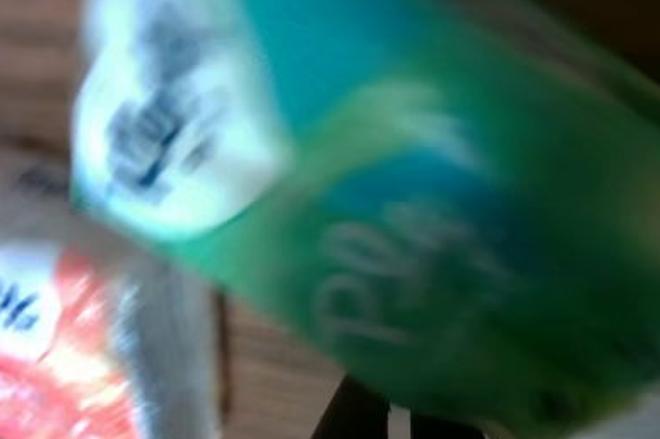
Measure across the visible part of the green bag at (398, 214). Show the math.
Physical span ≈ 4.4 cm
Edge pixels: (329, 352), (489, 33)
Span in the image = √((489 − 329)² + (352 − 33)²) = 357 px
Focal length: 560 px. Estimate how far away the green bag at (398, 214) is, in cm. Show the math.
Depth = focal length × physical span / span in the image = 560 × 4.4 / 357 = 6.9 cm
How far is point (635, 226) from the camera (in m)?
0.066
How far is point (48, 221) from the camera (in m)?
0.092
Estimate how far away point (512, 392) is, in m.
0.073
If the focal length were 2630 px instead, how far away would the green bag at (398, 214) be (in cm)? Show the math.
Depth = focal length × physical span / span in the image = 2630 × 4.4 / 357 = 32.4 cm
